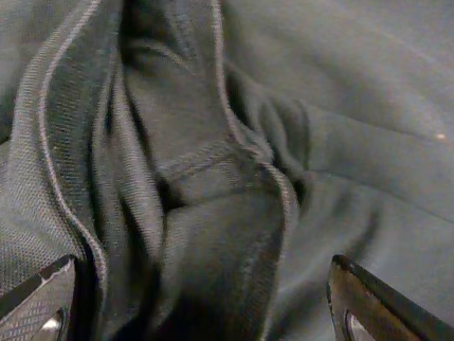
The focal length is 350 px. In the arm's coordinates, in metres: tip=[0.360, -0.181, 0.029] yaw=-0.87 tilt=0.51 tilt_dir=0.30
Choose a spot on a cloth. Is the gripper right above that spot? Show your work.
Cloth: pixel (176, 172)
Where the gripper would land: (183, 237)
Offset right in the picture ≈ -0.004 m
Offset up in the picture ≈ 0.026 m
Picture right, in the arm's axes = (cos(yaw), sin(yaw)) = (cos(-0.87), sin(-0.87)) = (0.645, -0.764)
Picture up, in the arm's axes = (-sin(yaw), cos(yaw)) = (0.764, 0.645)
Move = offset right × picture right + offset up × picture up = -0.004 × (0.645, -0.764) + 0.026 × (0.764, 0.645) = (0.017, 0.020) m
Target = tip + move = (0.360, -0.181) + (0.017, 0.020) = (0.377, -0.161) m
Distance to move = √(0.017² + 0.020²) = 0.026 m
Lined up (within 0.02 m)? 0.026 ≥ 0.02, so no
